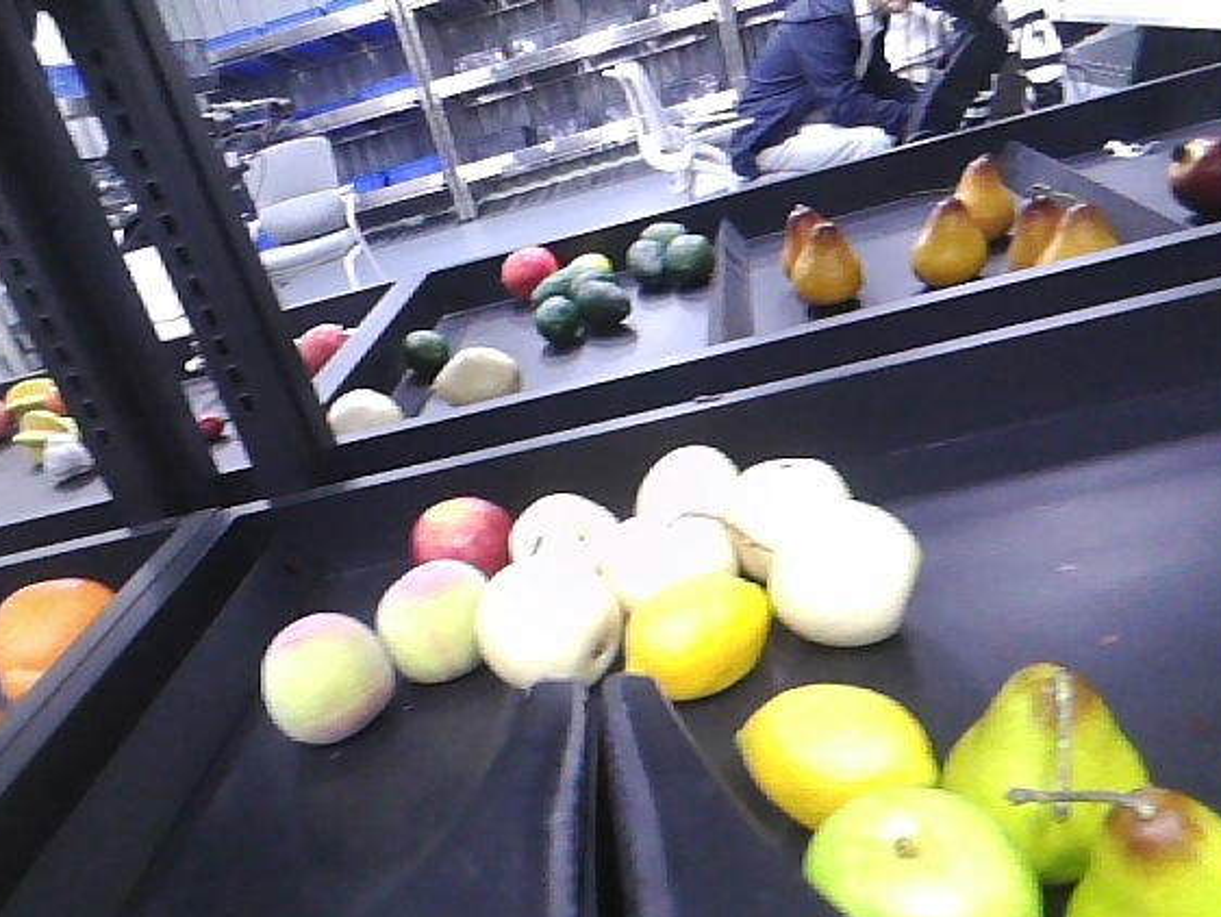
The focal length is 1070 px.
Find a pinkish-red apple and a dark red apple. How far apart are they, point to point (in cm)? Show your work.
Pinkish-red apple: pixel (526, 266), depth ~ 152.6 cm
Dark red apple: pixel (1211, 168), depth ~ 106.5 cm
Gap across the image ~ 69.8 cm
Depth gap = 152.6 - 106.5 = 46.1 cm
Total distance = sqrt(gap across the image**2 + depth gap**2) = sqrt(69.8**2 + 46.1**2) = 83.6 cm
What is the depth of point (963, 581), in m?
0.641
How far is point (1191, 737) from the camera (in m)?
0.479
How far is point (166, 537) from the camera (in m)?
0.906
